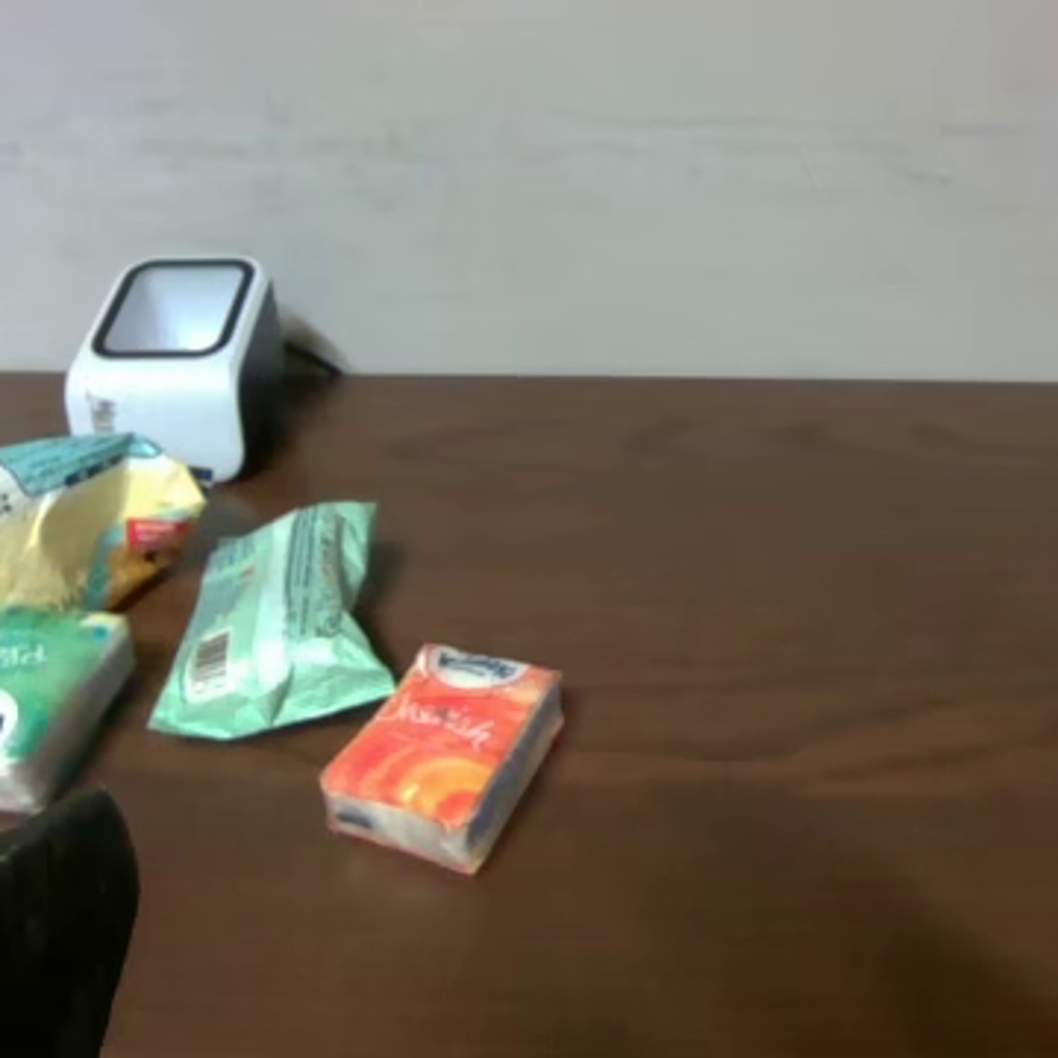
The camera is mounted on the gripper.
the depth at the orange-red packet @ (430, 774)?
Around 285 mm

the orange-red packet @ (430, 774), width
Around 53 mm

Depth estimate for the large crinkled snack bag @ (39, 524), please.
Around 357 mm

